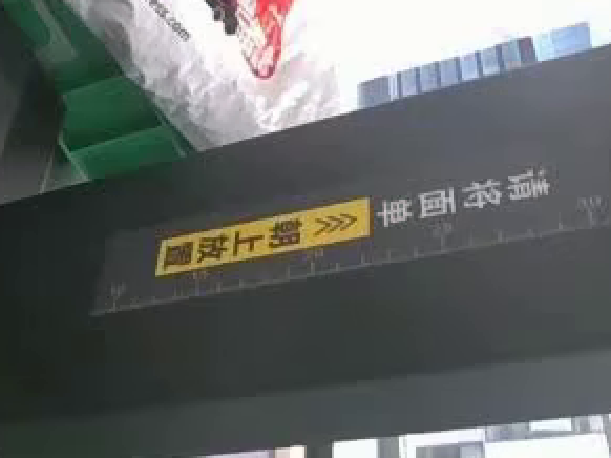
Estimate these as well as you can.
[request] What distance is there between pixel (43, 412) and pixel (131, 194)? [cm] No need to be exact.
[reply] It comes to 12 cm.
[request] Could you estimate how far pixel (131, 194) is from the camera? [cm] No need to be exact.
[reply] Somewhere near 43 cm.
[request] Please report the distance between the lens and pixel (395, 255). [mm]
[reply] Maybe 355 mm.
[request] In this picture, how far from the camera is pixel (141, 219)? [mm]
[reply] Roughly 413 mm from the viewpoint.
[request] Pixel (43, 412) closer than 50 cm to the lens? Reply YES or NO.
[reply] YES
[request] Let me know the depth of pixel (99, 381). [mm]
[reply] Maybe 355 mm.
